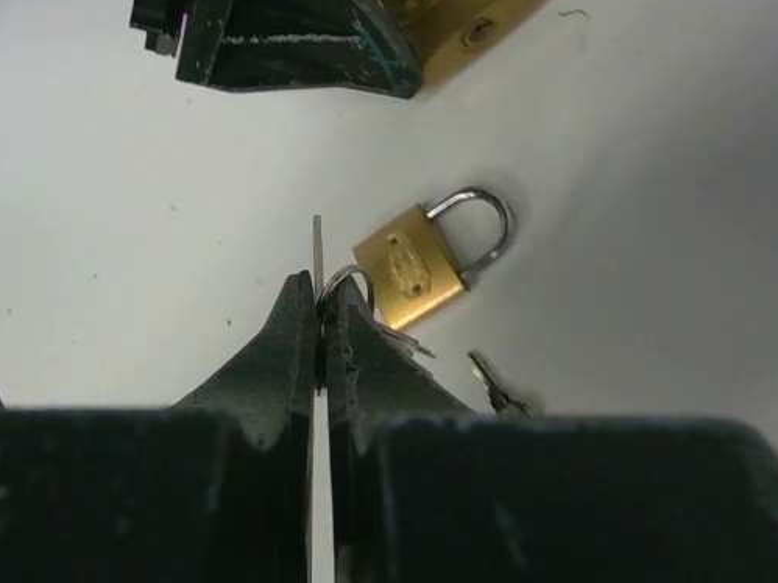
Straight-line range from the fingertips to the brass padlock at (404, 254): 0.096 meters.
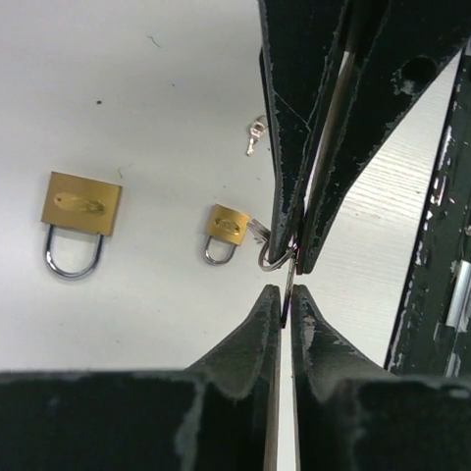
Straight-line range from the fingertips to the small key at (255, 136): 0.306 meters.
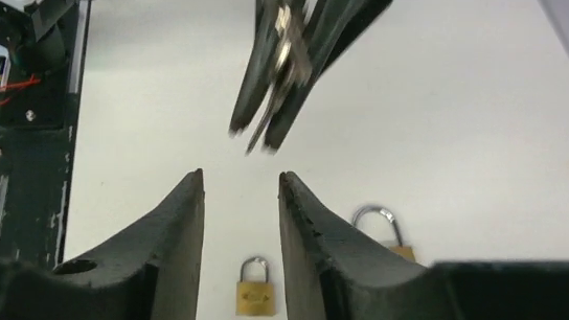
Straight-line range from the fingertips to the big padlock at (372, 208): 0.399 meters.
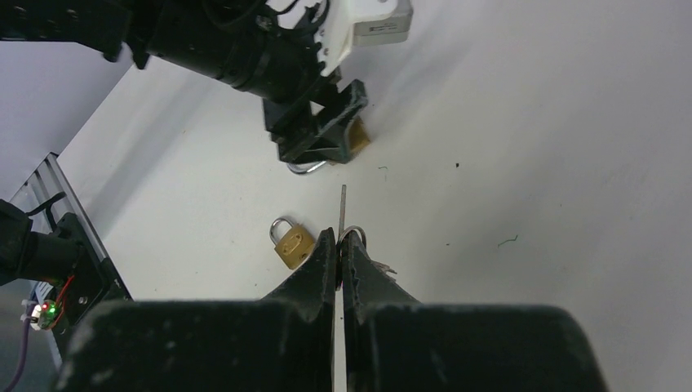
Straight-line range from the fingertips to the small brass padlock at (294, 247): 0.216 meters.
